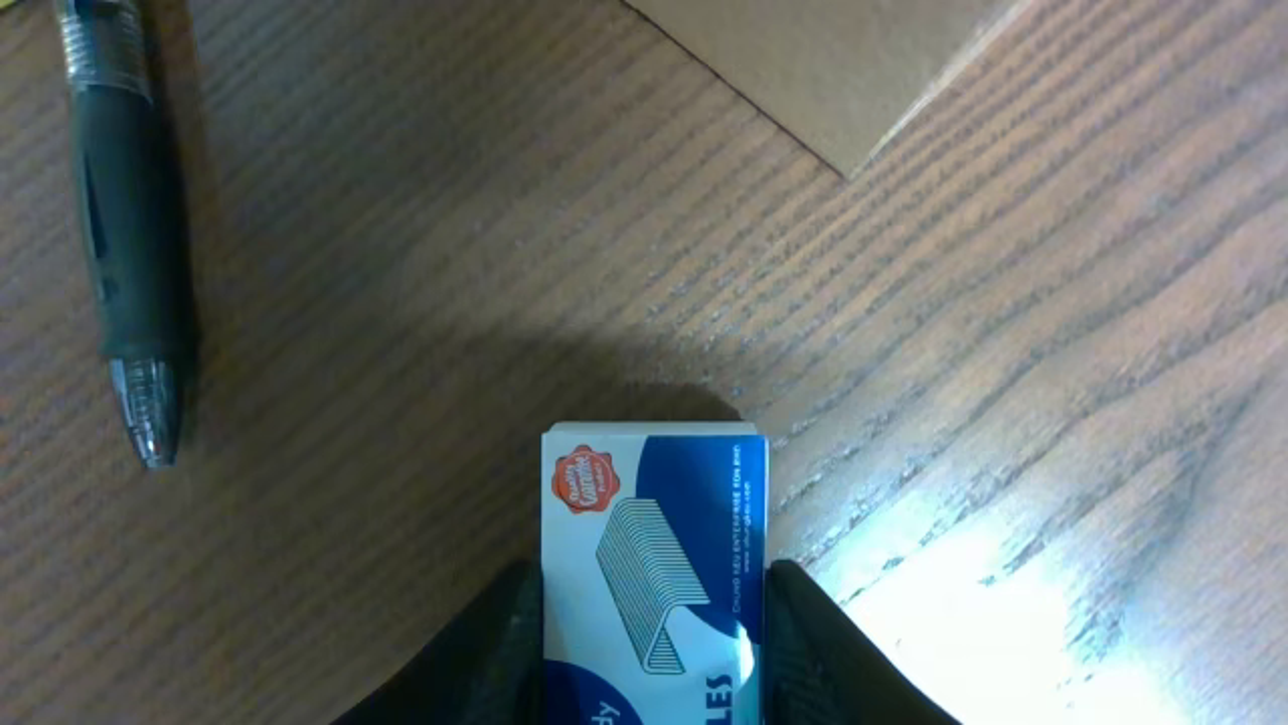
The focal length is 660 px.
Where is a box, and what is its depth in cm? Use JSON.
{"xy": [651, 484], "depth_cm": 8.3}
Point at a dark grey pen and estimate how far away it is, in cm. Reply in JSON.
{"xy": [123, 158], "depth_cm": 9.8}
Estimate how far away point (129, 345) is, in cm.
9.6
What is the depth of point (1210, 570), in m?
0.10
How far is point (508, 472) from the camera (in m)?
0.10
